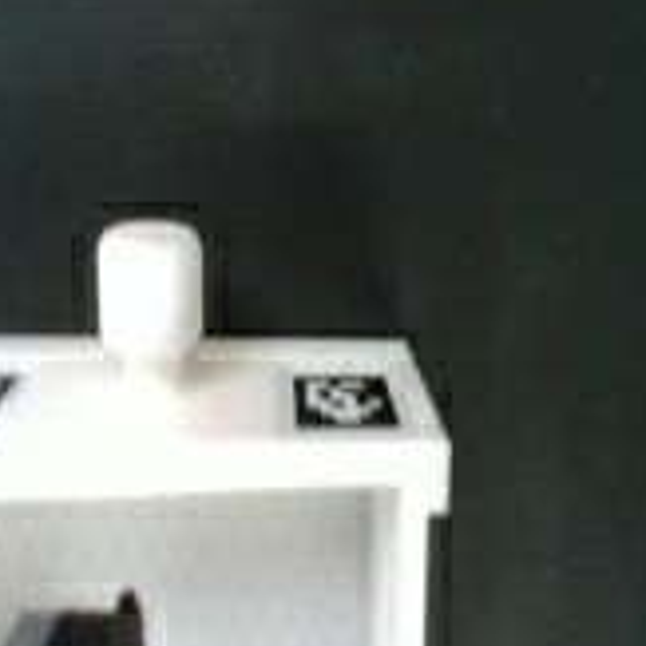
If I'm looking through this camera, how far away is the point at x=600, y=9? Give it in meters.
0.149 m
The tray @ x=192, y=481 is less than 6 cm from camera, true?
no
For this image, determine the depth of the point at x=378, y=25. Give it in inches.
5.7 in
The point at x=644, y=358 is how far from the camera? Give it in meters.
0.160 m
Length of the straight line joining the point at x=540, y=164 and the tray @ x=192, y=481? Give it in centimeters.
9.5 cm
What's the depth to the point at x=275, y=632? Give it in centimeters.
16.2 cm
